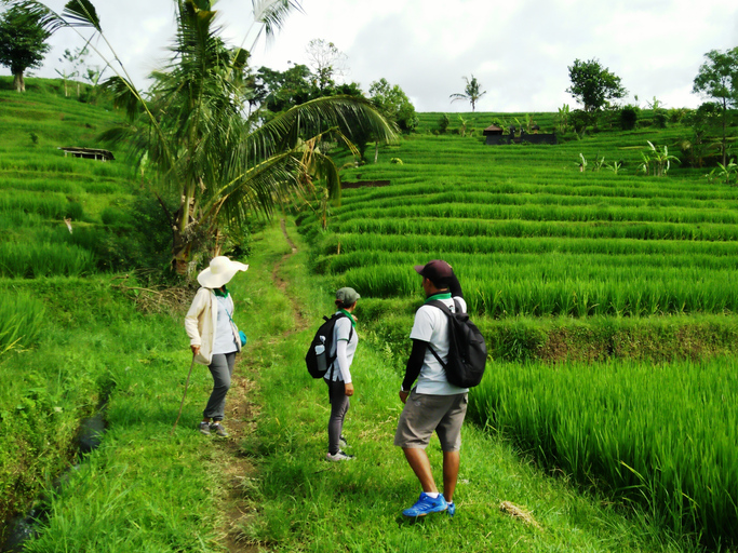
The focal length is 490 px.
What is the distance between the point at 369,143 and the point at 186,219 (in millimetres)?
32439

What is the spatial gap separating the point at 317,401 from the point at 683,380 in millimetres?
3866

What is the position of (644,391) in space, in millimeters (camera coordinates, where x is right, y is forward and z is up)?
(2632, 4603, -1098)

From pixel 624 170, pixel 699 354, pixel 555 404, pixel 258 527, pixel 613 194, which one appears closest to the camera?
pixel 258 527

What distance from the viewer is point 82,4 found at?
778cm

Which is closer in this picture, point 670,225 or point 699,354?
point 699,354

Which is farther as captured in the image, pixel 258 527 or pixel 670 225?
pixel 670 225

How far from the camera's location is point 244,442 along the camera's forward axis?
4400 millimetres

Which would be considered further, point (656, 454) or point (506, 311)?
point (506, 311)

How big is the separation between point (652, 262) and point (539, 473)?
9615mm

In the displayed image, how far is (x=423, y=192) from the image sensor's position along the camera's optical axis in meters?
19.5

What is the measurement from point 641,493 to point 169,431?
3.75 metres

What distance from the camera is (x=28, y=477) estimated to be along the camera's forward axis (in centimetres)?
398

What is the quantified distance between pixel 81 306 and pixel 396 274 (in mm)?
5450

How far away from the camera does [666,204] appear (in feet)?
57.7

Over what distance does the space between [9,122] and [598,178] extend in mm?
34417

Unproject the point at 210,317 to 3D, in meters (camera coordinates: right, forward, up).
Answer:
(-1.38, 4.33, -0.35)

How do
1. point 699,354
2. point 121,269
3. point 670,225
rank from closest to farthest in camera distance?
1. point 699,354
2. point 121,269
3. point 670,225

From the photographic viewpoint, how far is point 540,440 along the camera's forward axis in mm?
4340

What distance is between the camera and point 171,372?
6.02 metres

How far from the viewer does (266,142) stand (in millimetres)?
9118

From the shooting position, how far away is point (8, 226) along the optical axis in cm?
1019

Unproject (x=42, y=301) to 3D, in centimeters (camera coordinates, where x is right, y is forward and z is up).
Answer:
(-487, 752, -38)
